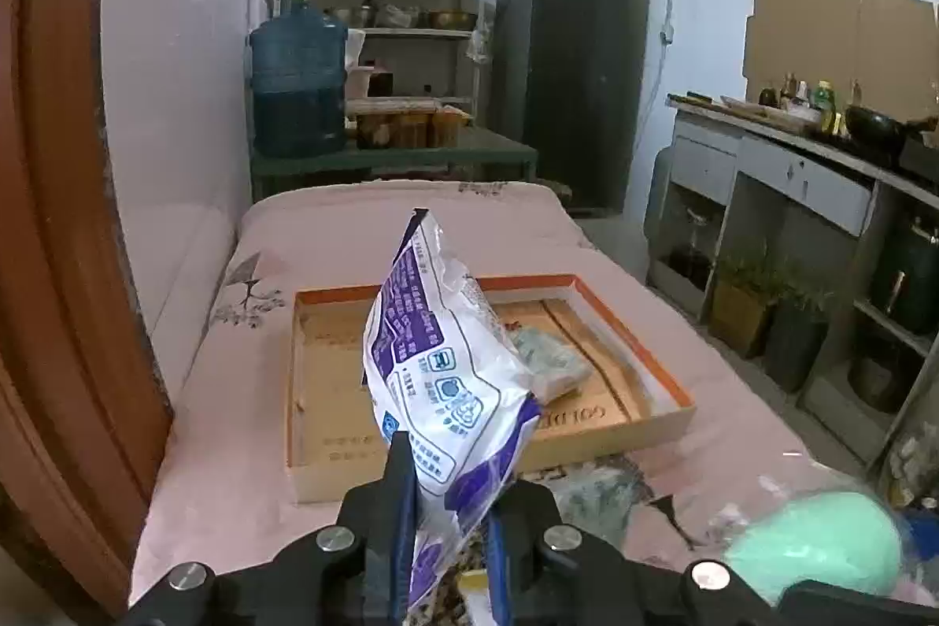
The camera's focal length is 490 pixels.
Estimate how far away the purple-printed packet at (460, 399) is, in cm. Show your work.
Actual size ~ 3.9 cm
Edge pixels: (374, 415), (530, 386)
Size in the image = sqrt((530 - 374)**2 + (415 - 386)**2) = 159 px
Distance = focal length * actual size / size in the image = 490 * 3.9 / 159 = 12.0 cm
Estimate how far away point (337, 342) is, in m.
0.436
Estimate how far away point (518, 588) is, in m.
0.070
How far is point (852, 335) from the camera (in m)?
1.047
